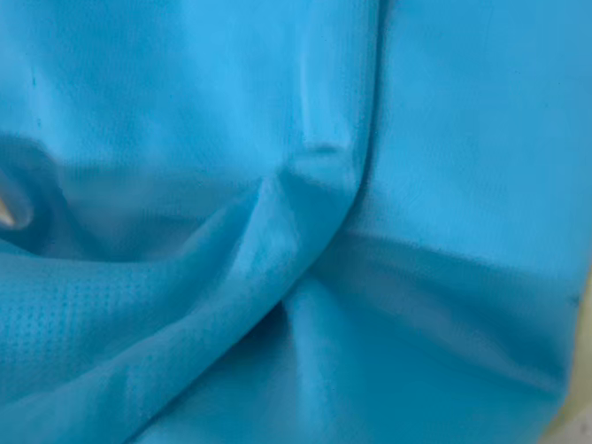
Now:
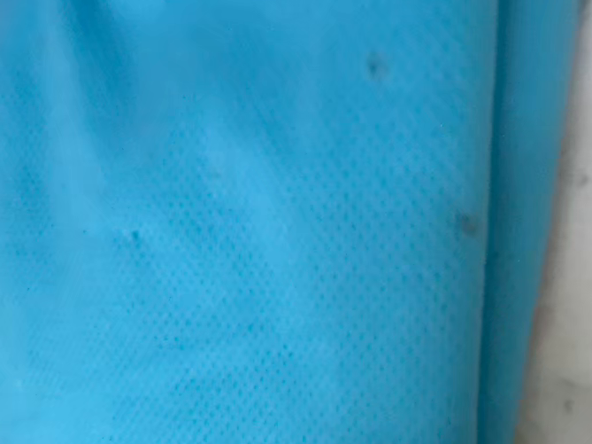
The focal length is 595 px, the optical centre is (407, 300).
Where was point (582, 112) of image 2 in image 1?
out of view
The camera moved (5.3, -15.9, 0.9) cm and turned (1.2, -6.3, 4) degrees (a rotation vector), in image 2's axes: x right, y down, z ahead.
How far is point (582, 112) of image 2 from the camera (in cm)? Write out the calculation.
In image 1: out of view, so can't triangulate
Depth by eye ~ 8.9 cm
